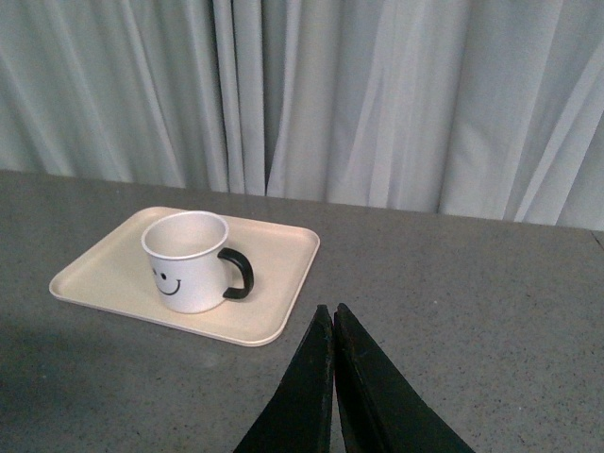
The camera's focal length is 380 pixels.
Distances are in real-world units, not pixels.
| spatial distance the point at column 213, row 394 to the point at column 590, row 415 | 33.2 centimetres |
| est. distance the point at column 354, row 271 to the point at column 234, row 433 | 25.3 centimetres |
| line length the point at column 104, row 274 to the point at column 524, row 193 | 61.0 centimetres |
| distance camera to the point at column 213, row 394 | 34.5 centimetres |
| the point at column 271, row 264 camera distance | 51.2 centimetres |
